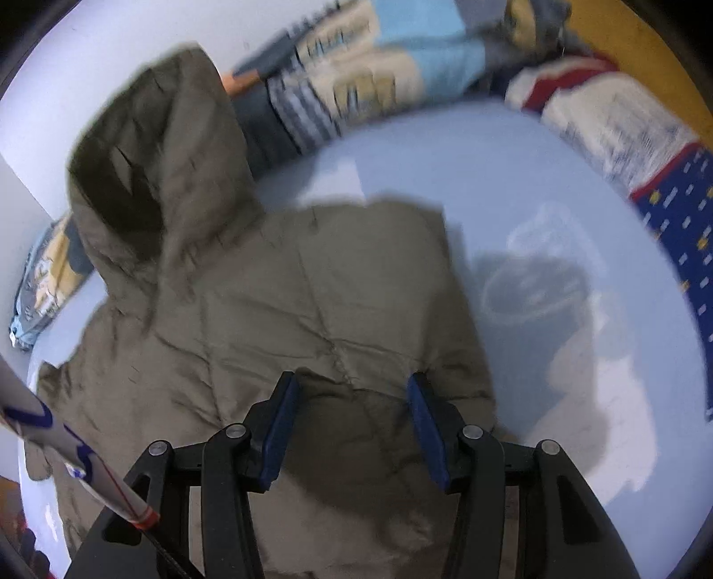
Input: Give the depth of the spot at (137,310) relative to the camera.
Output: 217 millimeters
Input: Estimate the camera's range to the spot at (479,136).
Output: 270 millimeters
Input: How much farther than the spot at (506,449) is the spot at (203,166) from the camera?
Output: 135 millimeters
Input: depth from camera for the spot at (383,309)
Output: 136 millimeters
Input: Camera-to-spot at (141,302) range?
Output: 222 millimeters
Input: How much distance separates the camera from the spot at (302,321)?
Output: 153 millimeters
